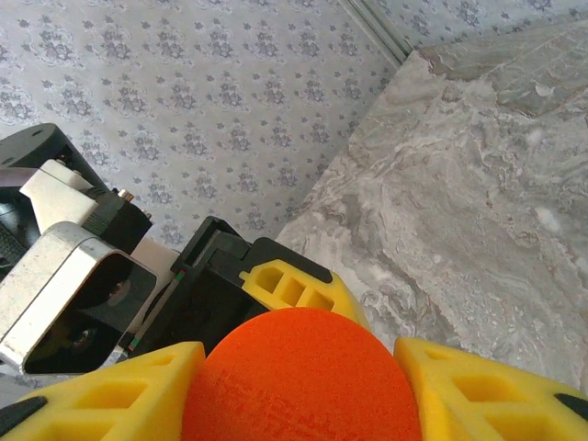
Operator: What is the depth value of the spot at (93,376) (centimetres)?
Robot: 7.1 cm
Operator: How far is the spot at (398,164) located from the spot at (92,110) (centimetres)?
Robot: 51.8 cm
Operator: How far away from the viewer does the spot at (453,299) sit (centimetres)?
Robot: 36.7 cm
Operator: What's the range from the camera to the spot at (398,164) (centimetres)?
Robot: 55.4 cm
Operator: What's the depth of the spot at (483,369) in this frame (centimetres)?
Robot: 7.1 cm
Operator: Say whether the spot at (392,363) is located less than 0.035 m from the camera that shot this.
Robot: No
